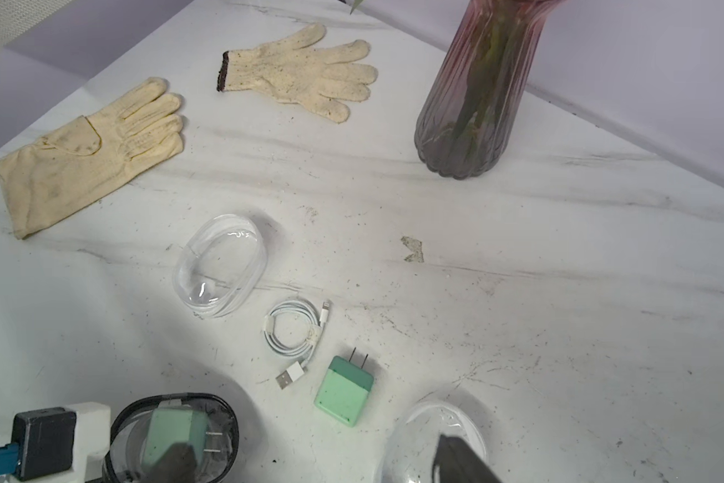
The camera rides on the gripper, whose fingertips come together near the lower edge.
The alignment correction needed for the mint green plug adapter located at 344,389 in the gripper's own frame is 3 centimetres right and 17 centimetres down.
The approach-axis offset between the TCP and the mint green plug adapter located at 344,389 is 18 centimetres.
